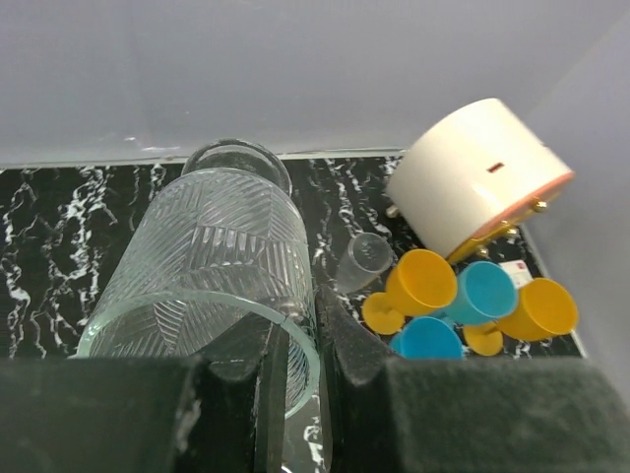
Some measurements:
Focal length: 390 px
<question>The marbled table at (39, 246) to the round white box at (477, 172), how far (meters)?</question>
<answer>0.669 m.</answer>
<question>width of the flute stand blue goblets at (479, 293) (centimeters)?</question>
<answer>8.4 cm.</answer>
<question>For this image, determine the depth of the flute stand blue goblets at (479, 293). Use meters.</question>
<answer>0.565 m.</answer>
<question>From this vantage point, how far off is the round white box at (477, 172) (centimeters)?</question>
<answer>54.0 cm.</answer>
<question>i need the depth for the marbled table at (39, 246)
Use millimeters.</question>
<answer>597 mm.</answer>
